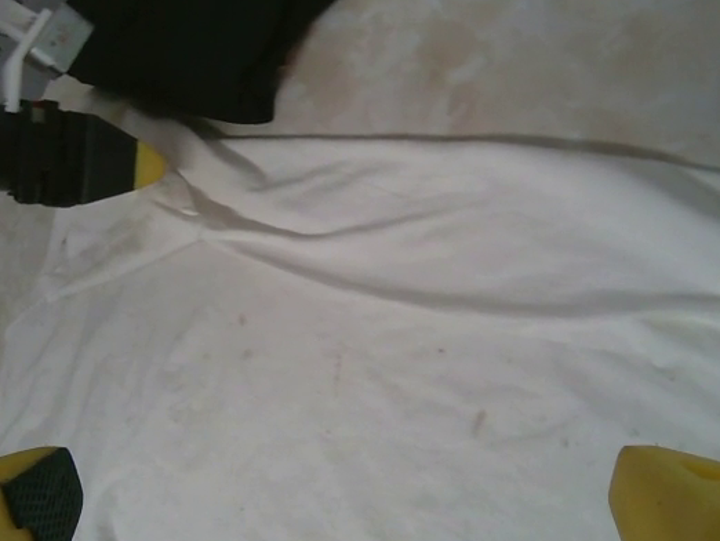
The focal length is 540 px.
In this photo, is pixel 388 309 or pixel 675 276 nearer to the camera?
pixel 675 276

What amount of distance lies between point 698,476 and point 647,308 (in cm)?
19.0

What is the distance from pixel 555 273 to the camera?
275mm

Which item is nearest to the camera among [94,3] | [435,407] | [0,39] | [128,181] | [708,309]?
[708,309]

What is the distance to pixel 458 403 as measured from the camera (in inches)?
11.09

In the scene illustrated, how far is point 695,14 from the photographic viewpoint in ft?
0.898

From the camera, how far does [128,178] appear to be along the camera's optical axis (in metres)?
0.365

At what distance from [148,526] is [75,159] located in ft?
0.822

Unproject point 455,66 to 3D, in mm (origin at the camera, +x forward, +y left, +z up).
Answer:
(337, -59, 126)

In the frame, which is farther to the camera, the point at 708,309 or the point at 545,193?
the point at 545,193

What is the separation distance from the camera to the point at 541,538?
248 mm

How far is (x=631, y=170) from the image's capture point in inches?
10.64

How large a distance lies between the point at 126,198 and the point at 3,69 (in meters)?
0.318

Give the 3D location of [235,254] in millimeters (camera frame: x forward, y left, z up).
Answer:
(389, 90, 11)

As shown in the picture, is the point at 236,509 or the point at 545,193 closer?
the point at 545,193

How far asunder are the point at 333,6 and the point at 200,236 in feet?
0.654

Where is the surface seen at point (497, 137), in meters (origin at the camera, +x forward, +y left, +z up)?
(0.311, -0.078, 0.076)

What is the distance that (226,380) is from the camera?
0.363 m

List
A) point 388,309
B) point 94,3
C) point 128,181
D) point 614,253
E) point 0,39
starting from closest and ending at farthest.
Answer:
point 614,253 < point 388,309 < point 128,181 < point 94,3 < point 0,39

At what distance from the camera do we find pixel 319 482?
1.018 feet

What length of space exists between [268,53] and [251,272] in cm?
15.8

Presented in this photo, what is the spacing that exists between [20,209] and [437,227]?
0.479 m

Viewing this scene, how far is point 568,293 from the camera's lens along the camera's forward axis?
0.884 feet
